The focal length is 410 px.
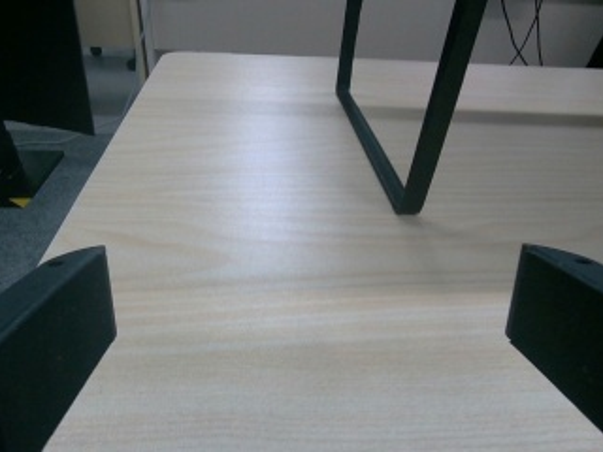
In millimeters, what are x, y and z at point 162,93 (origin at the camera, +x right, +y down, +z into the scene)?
(-134, -128, 387)

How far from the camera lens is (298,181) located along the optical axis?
27.8 centimetres

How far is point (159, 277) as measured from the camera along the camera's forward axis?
19.4 cm

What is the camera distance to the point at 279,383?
15.7 cm

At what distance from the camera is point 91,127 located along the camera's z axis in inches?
48.86

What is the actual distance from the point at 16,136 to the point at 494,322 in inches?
71.84

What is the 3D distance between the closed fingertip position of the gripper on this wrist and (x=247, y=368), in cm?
7.1

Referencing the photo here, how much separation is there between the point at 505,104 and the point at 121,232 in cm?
40.2

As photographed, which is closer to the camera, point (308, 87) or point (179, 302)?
point (179, 302)

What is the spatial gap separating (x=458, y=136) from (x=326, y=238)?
19.8 centimetres

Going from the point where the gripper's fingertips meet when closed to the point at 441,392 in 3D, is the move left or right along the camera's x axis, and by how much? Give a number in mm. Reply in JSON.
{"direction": "right", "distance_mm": 52}

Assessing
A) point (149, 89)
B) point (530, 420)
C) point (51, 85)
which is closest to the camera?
point (530, 420)

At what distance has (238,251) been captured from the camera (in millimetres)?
215

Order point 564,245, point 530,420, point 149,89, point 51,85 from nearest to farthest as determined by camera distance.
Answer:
point 530,420, point 564,245, point 149,89, point 51,85

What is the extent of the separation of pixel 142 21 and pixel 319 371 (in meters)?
1.567

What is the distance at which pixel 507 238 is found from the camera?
0.247m

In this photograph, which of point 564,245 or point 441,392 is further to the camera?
point 564,245

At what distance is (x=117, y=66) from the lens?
2.222 m

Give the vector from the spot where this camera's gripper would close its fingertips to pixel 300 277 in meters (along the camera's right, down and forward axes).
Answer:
(-0.003, 0.018, 0.090)

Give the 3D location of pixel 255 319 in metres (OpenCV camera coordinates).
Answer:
(-0.021, 0.041, 0.180)

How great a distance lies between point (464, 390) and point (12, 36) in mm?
1366

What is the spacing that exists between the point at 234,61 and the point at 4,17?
955 millimetres

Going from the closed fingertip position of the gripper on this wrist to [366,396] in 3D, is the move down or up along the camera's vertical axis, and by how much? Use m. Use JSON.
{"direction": "down", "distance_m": 0.057}

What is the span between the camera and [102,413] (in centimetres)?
13.9

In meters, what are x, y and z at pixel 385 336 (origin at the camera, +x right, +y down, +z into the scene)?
(0.036, 0.048, 0.181)

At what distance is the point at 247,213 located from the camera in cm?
24.2

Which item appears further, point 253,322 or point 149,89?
point 149,89
